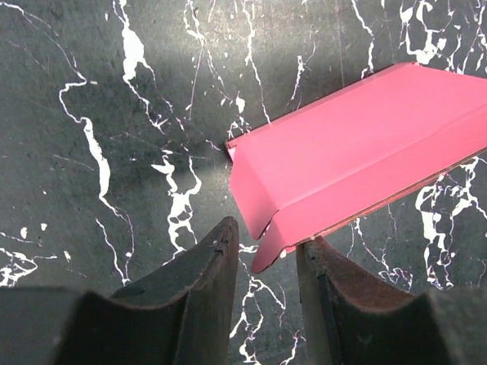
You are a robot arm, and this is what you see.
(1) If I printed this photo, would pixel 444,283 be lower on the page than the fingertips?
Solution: yes
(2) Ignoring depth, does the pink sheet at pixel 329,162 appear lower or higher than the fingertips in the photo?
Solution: higher
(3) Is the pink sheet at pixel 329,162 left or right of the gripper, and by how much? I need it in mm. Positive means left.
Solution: -28
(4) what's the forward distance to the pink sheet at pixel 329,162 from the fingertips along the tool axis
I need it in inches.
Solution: 1.0
